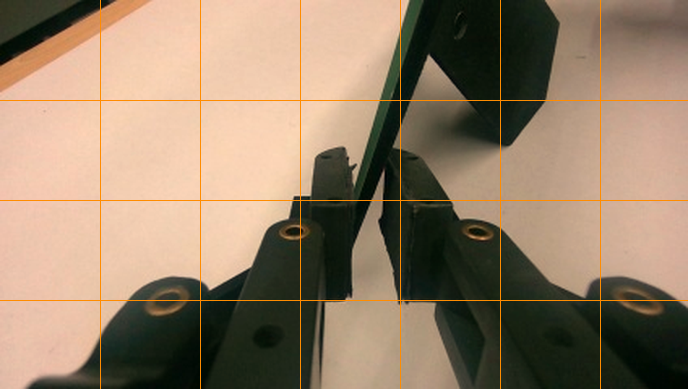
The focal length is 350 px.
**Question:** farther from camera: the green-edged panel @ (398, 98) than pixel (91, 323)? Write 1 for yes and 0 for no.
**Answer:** 0

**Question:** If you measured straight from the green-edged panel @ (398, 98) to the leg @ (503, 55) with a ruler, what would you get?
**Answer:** 0.114 metres

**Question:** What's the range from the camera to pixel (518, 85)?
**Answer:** 0.187 metres

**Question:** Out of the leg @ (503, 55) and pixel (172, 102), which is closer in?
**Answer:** The leg @ (503, 55)

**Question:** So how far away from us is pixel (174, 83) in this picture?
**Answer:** 0.258 metres

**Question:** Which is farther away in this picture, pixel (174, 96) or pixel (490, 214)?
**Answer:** Pixel (174, 96)

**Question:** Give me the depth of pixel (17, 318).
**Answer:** 0.158 metres

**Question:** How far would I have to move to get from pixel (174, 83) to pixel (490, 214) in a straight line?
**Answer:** 0.233 metres

